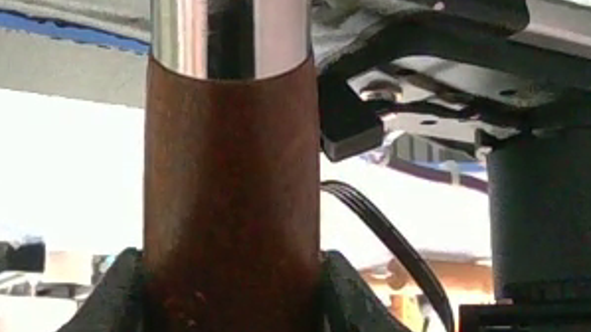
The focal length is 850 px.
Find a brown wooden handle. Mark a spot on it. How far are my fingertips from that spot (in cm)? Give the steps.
Where the fingertips would meet: pixel (236, 260), depth ≈ 14.9 cm
Brown wooden handle: pixel (230, 127), depth ≈ 11.0 cm
Forward = object depth - fingertip depth = 11.0 - 14.9 = -3.9 cm
Right of the fingertips ≈ -0.1 cm
Down from the fingertips ≈ -2.2 cm
Total distance = √(forward² + right² + down²) = √((-3.9)² + (-0.1)² + (-2.2)²) = 4.5 cm
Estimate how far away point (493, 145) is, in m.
0.310
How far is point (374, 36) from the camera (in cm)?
25.3
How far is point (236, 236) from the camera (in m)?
0.114
